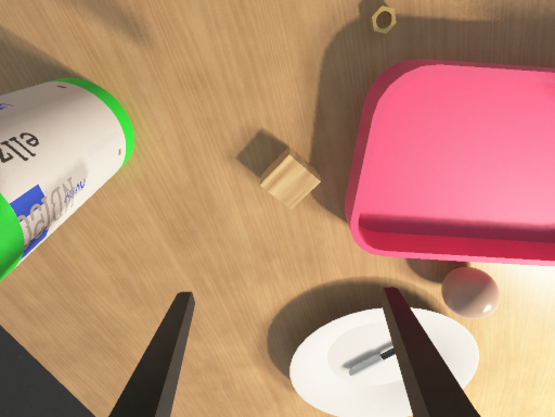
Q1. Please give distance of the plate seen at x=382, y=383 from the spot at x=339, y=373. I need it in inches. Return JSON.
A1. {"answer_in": 2.1}

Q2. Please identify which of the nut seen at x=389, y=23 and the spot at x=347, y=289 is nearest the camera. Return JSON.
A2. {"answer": "nut seen at x=389, y=23"}

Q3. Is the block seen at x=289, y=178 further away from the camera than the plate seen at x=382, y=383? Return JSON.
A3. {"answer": false}

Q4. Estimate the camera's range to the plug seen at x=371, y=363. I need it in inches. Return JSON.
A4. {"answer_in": 13.5}

